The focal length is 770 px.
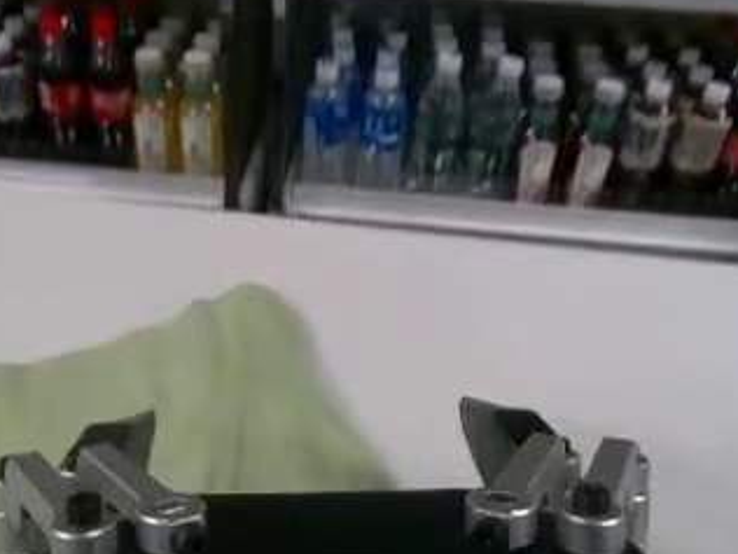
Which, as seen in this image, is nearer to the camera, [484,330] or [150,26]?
[484,330]

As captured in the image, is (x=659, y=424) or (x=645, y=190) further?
(x=645, y=190)

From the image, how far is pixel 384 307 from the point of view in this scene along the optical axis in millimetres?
319

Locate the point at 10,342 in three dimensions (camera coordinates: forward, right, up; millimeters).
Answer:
(284, -138, -25)

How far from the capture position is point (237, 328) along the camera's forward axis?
0.980 ft

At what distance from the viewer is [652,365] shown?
1.009 feet

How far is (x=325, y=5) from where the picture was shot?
1.14m

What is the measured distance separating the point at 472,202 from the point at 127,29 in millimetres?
550

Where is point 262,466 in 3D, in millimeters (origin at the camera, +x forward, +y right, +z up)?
(258, -36, -63)

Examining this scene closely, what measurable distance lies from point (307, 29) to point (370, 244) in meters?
0.75

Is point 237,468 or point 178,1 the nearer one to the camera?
point 237,468

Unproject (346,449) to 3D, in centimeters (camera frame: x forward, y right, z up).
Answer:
(26.5, -0.8, -5.9)

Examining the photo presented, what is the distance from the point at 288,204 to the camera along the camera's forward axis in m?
1.07

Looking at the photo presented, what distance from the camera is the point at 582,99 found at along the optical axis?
108.0cm

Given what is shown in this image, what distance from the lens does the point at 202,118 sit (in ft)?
3.56

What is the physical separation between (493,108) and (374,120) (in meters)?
0.16

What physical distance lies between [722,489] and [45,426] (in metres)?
0.23

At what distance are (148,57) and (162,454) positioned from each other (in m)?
0.90

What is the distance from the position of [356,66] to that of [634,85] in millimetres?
386

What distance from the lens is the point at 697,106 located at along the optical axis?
107.4cm

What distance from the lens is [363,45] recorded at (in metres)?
1.15
